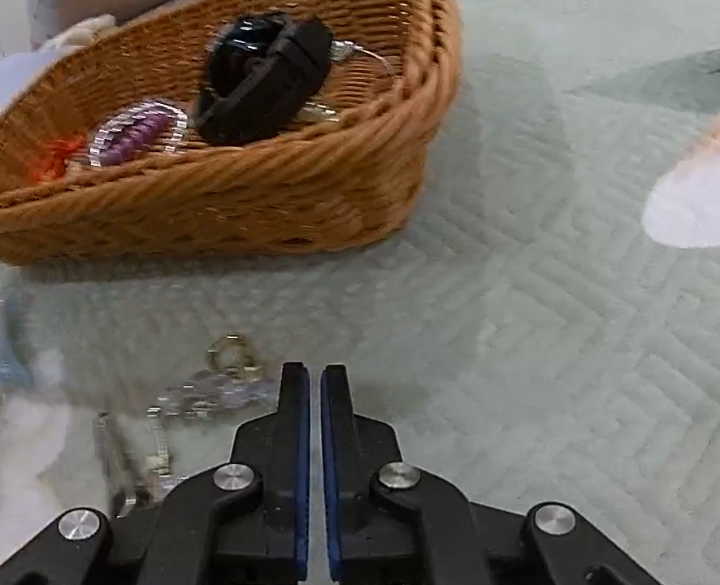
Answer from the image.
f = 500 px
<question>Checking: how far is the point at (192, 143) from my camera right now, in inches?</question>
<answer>8.8</answer>
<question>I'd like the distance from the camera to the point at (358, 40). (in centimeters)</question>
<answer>25.0</answer>
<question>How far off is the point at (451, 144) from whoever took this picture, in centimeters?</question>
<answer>20.2</answer>
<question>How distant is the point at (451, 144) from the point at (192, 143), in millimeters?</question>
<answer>122</answer>
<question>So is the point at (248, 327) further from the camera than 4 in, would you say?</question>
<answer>Yes.</answer>
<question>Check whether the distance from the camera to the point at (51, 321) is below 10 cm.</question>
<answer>No.</answer>
